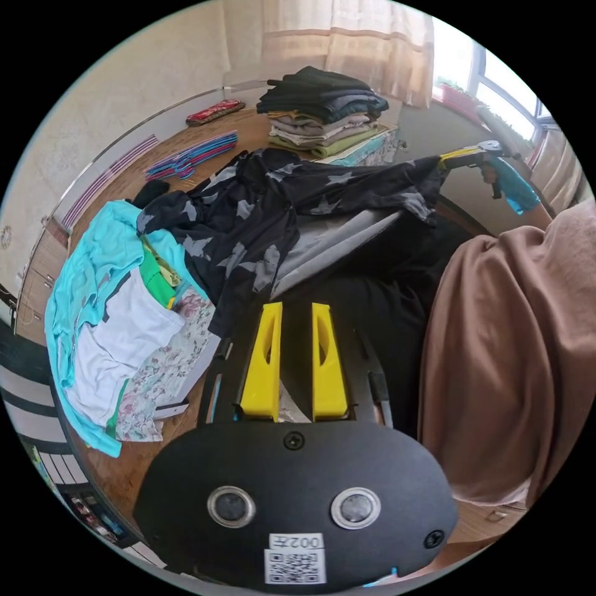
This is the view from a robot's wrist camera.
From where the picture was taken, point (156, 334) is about 0.306 m away.
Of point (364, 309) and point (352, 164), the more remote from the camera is point (352, 164).
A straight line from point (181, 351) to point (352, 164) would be 1.033 m long.
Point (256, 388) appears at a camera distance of 0.067 m.
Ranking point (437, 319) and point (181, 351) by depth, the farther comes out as point (181, 351).
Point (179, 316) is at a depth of 0.342 m.
